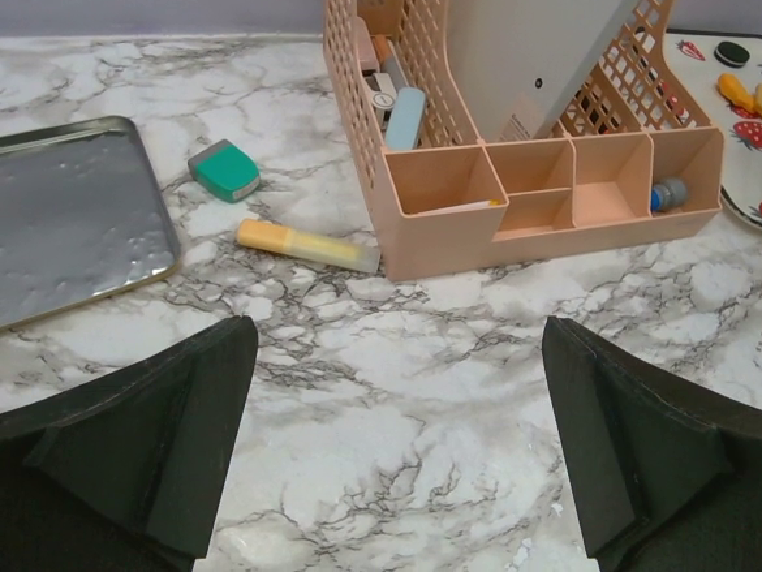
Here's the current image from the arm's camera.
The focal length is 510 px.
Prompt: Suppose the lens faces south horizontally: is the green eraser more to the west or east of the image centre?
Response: East.

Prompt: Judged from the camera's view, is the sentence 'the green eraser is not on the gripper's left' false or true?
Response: False.

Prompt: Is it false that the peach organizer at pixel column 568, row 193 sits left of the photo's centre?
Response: Yes.

